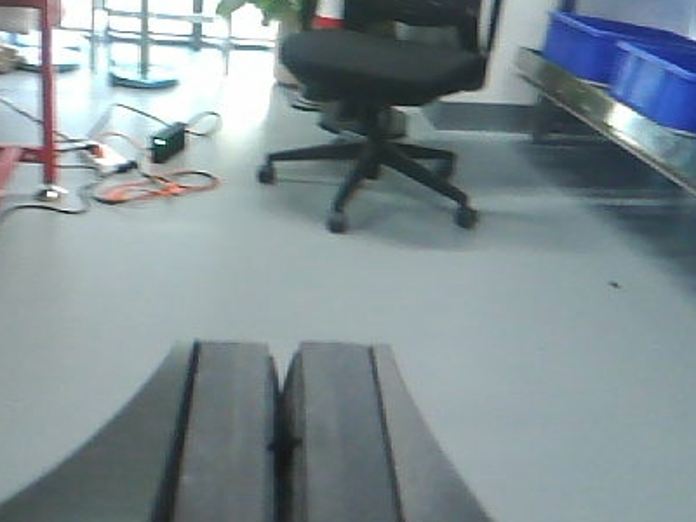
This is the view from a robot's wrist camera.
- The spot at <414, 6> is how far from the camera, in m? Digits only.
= 2.506
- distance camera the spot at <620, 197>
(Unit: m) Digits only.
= 2.766
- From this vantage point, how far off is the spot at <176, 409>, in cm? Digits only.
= 10.1
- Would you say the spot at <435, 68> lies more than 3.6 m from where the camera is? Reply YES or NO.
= NO
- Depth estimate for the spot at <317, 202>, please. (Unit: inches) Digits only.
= 99.0
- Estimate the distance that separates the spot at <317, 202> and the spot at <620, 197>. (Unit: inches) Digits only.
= 37.8
